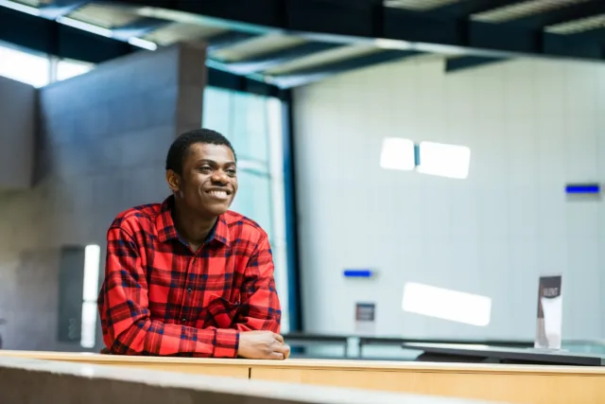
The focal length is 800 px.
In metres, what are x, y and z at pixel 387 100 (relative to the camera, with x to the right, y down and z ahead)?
(1.53, -1.83, 14.46)

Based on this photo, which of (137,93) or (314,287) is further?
(314,287)

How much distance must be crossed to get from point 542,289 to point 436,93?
420 inches

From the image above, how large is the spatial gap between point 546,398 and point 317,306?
12704mm

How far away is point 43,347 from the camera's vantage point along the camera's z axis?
9.51 m

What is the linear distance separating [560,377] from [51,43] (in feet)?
31.0

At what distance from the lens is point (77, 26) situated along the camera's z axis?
10.7 metres

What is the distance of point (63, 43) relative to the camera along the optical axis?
10438mm

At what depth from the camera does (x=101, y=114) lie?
31.9 ft

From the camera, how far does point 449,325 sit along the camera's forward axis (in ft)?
43.9

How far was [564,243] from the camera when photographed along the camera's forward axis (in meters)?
13.0

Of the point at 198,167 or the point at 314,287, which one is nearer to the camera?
the point at 198,167

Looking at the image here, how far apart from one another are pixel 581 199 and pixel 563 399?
459 inches

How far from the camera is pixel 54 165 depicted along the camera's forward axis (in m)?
10.0

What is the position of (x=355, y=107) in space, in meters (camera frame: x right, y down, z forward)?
(0.97, -1.72, 14.58)

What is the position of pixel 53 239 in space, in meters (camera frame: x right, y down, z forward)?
(-3.04, 0.46, 9.75)

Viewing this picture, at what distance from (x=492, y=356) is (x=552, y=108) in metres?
10.7

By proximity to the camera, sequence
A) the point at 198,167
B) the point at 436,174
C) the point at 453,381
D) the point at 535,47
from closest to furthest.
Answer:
the point at 453,381
the point at 198,167
the point at 535,47
the point at 436,174

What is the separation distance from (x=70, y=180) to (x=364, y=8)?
4.40 meters

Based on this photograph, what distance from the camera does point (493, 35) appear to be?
37.3 feet

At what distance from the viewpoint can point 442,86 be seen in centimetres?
1412

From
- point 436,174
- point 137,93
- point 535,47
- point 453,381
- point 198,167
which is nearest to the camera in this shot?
point 453,381

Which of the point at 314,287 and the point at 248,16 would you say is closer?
the point at 248,16
